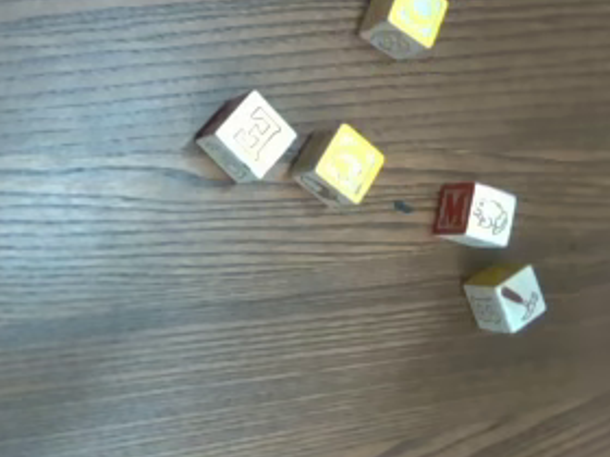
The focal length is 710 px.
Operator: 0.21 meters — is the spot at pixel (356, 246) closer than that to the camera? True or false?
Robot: False.
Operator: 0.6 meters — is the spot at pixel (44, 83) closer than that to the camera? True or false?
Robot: True.
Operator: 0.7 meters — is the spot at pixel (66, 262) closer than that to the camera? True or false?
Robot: True.
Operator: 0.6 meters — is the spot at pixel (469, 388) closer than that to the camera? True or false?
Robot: True.
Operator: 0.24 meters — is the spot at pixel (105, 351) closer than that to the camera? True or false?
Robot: False.
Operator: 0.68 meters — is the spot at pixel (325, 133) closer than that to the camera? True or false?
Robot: True.
